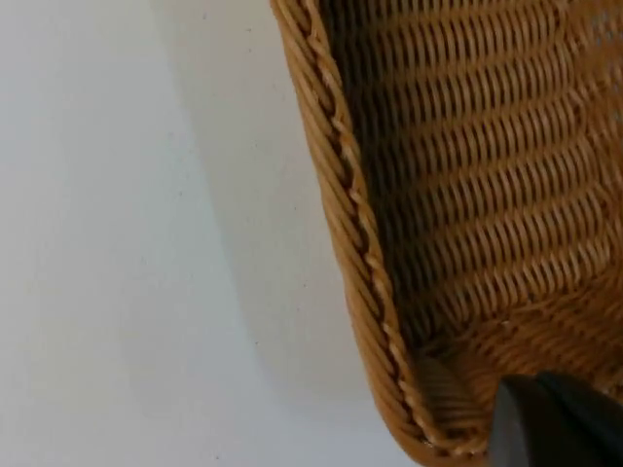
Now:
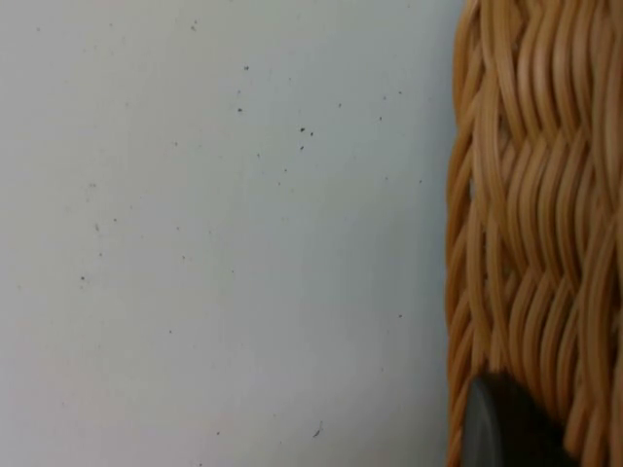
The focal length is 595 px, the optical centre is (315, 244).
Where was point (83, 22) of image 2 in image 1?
[137, 31]
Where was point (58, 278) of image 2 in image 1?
[169, 192]
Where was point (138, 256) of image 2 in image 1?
[214, 168]
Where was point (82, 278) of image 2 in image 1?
[183, 189]
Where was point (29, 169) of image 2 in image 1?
[132, 129]
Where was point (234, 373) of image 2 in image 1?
[307, 236]
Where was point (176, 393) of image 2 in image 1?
[269, 255]
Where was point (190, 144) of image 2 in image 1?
[226, 86]
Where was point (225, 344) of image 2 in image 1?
[294, 217]
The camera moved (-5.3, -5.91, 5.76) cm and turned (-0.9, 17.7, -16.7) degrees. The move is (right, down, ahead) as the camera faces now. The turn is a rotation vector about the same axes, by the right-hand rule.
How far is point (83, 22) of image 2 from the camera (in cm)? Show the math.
Same point in image 1: (137, 31)
Lens distortion: small
Corrected for the turn = (137, 31) rotated by (0.9, -17.7, 16.7) degrees = (-4, -88)
Disparity in y = -88 - 22 = -110 px
Pixels from centre = -88 - 244 = -332 px
Depth = (focal length · move down - pixels from centre · move ahead) / disparity = (595 · (-5.91) - (-332) · 5.76) / (-110) = (-3516.45 - (-1912.32)) / (-110) = -1604.13 / (-110) = 14.6 cm
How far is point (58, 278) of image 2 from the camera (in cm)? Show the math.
Same point in image 1: (169, 192)
Lens distortion: small
Corrected for the turn = (169, 192) rotated by (0.9, -17.7, 16.7) degrees = (-20, 101)
Disparity in y = 101 - 278 = -177 px
Pixels from centre = 101 - 244 = -143 px
Depth = (focal length · move down - pixels from centre · move ahead) / disparity = (595 · (-5.91) - (-143) · 5.76) / (-177) = (-3516.45 - (-823.68)) / (-177) = -2692.77 / (-177) = 15.2 cm
